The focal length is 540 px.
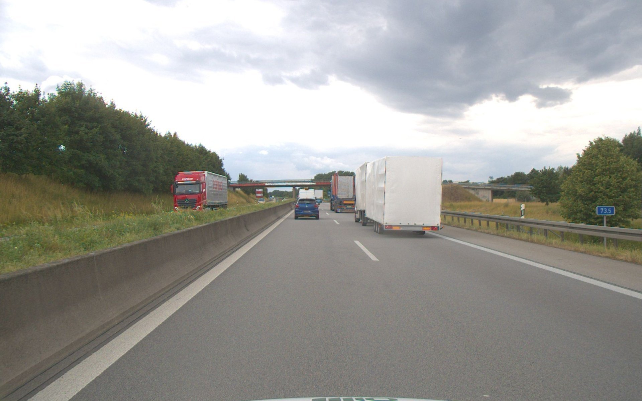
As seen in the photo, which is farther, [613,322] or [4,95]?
[4,95]

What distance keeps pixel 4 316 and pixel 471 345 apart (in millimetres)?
4341

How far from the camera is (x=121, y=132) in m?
62.4

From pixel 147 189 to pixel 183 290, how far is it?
6525cm

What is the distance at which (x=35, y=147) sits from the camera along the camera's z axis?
149ft

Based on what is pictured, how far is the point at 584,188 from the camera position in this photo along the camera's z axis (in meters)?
36.7

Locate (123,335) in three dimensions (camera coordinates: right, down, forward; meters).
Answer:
(-2.23, 1.45, 5.93)

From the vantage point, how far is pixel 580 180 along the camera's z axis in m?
37.6

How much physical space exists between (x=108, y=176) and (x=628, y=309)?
60.4 meters

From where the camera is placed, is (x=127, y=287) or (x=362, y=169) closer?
(x=127, y=287)

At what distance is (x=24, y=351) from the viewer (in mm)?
4501

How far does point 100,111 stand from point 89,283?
183ft

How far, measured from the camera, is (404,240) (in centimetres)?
1918

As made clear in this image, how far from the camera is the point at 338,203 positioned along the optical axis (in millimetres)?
53103

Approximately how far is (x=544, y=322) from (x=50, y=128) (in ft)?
154

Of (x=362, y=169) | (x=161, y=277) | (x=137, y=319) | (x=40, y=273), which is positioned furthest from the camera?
(x=362, y=169)

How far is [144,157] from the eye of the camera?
221 ft

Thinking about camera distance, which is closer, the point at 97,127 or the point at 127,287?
the point at 127,287

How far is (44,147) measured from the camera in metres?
45.9

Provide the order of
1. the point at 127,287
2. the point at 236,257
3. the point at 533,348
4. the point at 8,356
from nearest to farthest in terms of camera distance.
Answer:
the point at 8,356
the point at 533,348
the point at 127,287
the point at 236,257

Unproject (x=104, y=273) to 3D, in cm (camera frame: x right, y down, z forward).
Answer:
(-272, 90, 661)

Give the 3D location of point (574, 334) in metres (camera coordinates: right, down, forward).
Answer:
(2.78, 1.46, 6.04)

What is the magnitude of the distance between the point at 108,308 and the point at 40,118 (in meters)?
45.2
